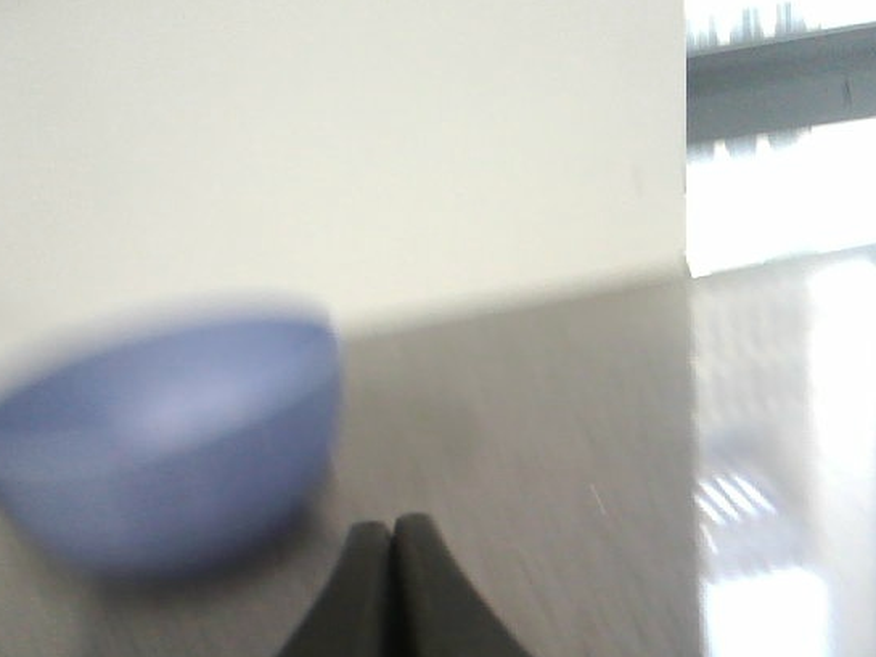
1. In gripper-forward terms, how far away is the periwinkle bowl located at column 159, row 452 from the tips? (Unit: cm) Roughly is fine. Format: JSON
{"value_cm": 14}
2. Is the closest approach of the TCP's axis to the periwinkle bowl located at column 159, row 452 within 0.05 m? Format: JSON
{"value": false}
